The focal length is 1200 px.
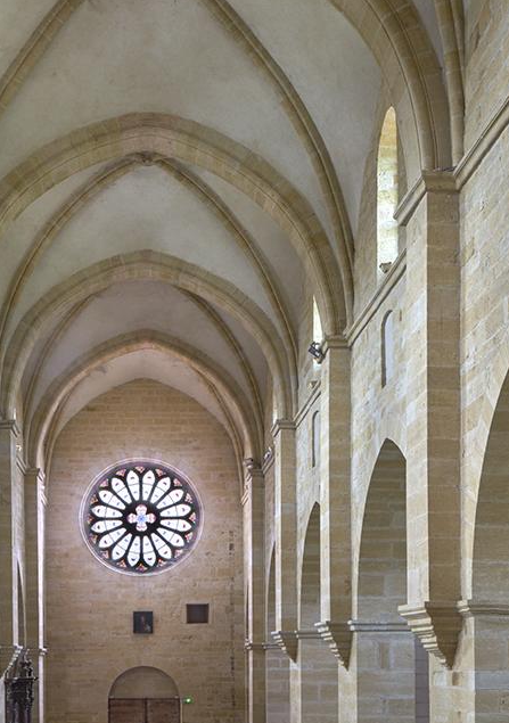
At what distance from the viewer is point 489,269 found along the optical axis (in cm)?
1076

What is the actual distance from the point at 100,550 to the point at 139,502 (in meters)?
1.64

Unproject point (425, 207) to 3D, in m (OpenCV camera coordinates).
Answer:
(1.61, -1.42, 12.07)

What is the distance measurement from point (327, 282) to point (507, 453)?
7.64m

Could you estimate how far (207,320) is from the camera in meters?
26.8

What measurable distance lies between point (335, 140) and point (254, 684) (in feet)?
49.0

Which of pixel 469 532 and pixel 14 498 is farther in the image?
pixel 14 498

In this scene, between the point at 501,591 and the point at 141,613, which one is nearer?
the point at 501,591

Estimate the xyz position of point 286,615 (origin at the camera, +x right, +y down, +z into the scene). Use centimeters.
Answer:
(63, 486, 2279)

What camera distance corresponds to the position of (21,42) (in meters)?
15.7

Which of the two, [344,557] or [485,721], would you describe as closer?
[485,721]

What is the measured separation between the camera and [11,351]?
23261 millimetres

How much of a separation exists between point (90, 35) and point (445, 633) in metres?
9.41

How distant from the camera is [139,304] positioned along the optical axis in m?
27.1

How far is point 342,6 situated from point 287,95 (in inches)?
121

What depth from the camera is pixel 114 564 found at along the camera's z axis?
103 feet

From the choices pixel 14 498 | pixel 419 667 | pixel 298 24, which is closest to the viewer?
pixel 298 24

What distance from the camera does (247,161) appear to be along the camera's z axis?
1835 cm

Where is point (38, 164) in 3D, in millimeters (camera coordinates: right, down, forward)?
(-3138, -2798, 17867)

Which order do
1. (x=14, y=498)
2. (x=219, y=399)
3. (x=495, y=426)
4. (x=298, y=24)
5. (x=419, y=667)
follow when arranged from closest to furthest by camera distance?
(x=495, y=426), (x=298, y=24), (x=419, y=667), (x=14, y=498), (x=219, y=399)

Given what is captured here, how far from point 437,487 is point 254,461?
1712 centimetres

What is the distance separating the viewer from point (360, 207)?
16.8 metres

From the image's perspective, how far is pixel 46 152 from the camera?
17937 millimetres
